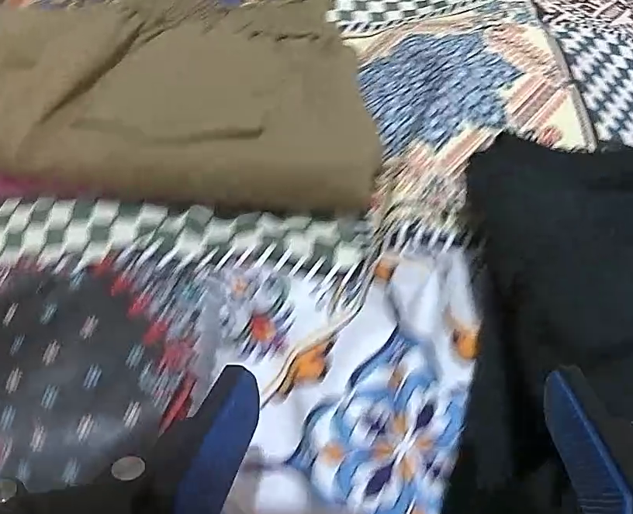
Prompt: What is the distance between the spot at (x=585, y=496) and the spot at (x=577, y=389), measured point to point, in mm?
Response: 25

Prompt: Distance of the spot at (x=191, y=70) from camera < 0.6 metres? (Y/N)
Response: Y

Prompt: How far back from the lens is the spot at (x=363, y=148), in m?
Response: 0.258

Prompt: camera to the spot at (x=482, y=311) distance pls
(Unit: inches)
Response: 8.3

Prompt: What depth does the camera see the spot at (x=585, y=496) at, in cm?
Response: 7.1

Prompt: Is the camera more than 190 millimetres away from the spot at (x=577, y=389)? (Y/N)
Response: N

